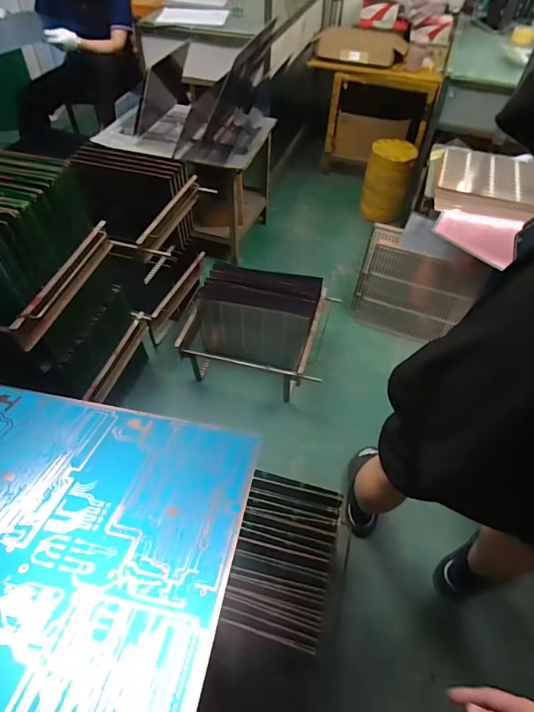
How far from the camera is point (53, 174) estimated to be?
98.0cm

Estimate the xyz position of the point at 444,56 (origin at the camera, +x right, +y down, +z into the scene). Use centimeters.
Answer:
(85.9, -145.2, 207.1)

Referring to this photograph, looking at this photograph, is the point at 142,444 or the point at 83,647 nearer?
the point at 83,647

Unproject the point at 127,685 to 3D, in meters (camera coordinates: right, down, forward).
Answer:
(-0.116, 0.272, 0.352)

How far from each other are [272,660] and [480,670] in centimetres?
52.5

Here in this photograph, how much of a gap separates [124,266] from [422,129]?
66.00 inches

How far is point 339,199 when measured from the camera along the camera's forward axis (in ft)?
7.52

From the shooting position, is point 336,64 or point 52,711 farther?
point 336,64

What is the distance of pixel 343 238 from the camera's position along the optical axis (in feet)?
6.80

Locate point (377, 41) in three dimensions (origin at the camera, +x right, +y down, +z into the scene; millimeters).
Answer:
(520, -1482, 2012)

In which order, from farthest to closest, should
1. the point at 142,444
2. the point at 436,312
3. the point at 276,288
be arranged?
the point at 436,312 → the point at 276,288 → the point at 142,444

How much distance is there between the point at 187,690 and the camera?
1.151 ft

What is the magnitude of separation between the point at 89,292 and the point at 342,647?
43.51 inches

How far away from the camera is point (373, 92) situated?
82.42 inches

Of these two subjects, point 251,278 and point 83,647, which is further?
point 251,278

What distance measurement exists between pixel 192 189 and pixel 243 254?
0.56 meters

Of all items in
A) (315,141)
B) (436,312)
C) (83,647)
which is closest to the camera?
(83,647)

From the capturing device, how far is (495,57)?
1699mm

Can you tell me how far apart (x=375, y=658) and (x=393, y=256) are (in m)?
1.28

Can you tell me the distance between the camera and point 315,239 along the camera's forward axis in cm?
209.0

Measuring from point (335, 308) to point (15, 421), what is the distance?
141.1cm

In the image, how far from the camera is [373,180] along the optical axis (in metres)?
2.01

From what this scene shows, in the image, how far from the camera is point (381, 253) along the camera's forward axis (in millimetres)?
1636
